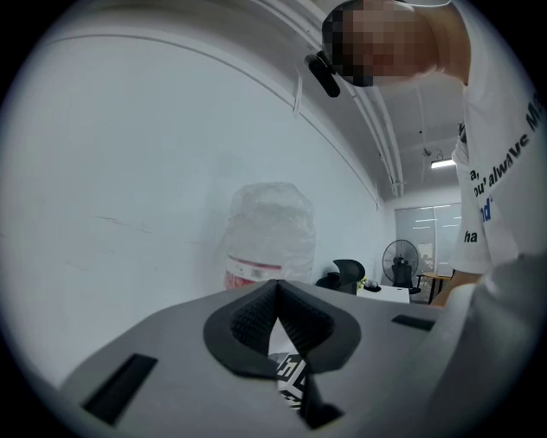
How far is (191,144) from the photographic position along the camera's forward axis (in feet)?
1.25

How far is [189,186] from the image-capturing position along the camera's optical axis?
378 millimetres

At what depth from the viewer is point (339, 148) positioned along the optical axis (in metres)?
1.16

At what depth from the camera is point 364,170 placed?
177.5 cm

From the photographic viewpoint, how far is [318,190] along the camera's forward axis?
0.84 m

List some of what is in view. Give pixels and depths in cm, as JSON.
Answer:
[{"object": "bottle", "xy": [271, 230], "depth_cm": 27.2}]

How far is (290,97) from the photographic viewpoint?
739mm

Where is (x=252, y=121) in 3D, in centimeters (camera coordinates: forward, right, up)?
(54.2, -10.4, 47.3)

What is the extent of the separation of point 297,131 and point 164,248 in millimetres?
930

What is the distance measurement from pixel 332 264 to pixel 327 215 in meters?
0.37

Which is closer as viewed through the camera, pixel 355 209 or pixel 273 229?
pixel 273 229

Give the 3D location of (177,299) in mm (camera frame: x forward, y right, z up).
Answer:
(325, -304, -256)

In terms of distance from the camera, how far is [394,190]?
2486mm

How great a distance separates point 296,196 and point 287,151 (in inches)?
19.28

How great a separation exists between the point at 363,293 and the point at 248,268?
144.1cm

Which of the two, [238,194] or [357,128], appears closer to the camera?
[238,194]

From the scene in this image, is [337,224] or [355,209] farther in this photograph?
[355,209]

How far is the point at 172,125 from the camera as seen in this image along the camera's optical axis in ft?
1.10
